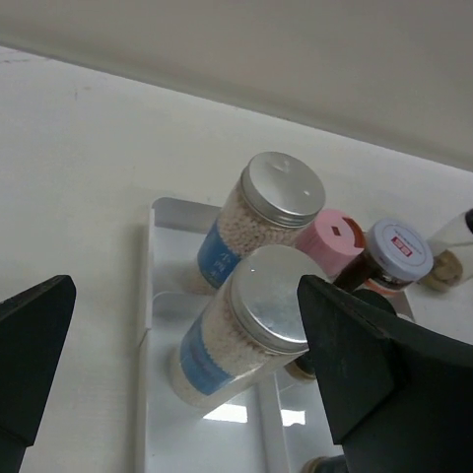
the shiny silver cap seen at column 281, row 187 width across (millimetres) = 55
est. distance the shiny silver cap seen at column 281, row 187 to the white tray seen at column 273, row 428 (millimetres) = 186
camera proximity the shiny silver cap seen at column 281, row 187 vs the white tray = shiny silver cap
